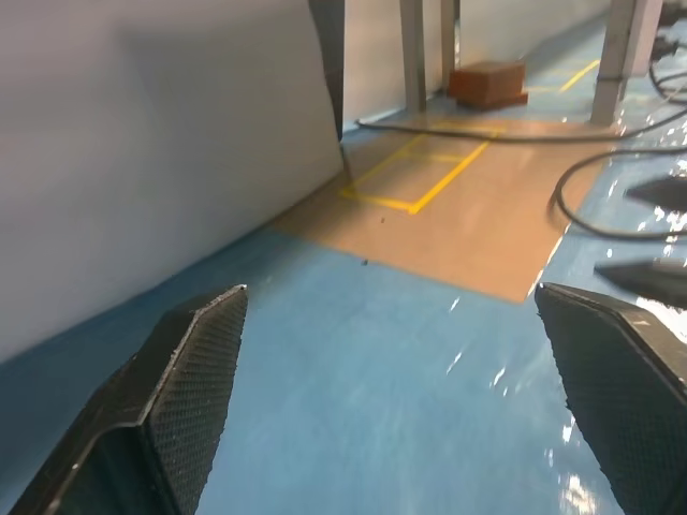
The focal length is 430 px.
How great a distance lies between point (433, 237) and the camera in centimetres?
47.5

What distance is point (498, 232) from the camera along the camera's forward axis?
1.513ft

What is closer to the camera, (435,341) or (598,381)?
(598,381)

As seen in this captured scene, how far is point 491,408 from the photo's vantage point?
0.282 m

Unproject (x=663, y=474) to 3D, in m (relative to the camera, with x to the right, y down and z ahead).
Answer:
(0.048, 0.032, 0.063)

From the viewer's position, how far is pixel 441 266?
42.8cm

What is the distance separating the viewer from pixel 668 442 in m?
0.062

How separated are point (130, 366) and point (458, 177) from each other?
1.933 ft

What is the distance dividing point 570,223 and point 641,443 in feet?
1.411

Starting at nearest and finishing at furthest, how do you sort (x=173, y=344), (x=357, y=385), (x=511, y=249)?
(x=173, y=344)
(x=357, y=385)
(x=511, y=249)

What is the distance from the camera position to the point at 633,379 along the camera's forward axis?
6.9 centimetres

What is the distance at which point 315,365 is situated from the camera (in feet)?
1.117

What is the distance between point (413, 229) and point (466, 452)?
28.7 centimetres

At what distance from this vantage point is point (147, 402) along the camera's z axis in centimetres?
6.0

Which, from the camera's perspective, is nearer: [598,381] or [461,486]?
[598,381]

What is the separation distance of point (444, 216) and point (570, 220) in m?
0.137

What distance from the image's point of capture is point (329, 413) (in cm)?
29.8

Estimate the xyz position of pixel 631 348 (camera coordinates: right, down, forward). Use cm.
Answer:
(4.8, 1.5, 6.9)

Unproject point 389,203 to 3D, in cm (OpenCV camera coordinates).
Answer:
(5.9, -7.8, 56.9)

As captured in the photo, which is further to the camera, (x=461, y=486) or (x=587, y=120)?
(x=587, y=120)

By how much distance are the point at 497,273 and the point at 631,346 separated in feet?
1.145

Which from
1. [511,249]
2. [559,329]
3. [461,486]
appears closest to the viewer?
[559,329]

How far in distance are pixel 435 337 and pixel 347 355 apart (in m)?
0.074
